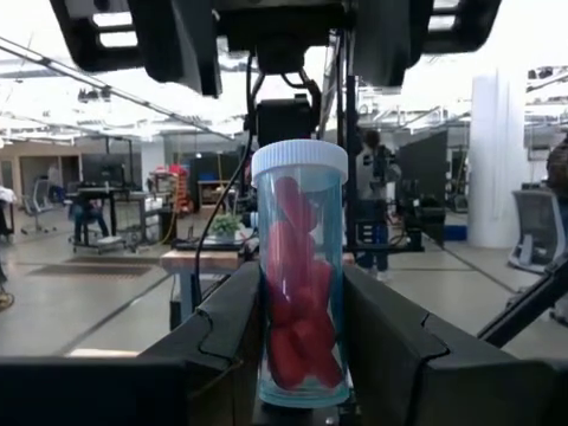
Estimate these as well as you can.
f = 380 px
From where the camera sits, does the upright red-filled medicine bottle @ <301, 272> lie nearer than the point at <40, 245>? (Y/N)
Y

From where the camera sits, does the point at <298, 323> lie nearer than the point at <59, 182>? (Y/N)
Y

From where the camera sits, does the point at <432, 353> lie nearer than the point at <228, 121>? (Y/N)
Y

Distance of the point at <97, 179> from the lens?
Approximately 5.02 meters

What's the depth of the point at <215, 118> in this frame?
Approximately 5.01 meters

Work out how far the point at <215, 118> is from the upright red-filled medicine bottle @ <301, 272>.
Approximately 5.15 meters

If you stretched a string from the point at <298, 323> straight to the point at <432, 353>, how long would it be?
Approximately 0.03 meters

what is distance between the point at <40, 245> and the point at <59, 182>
Approximately 0.90 meters

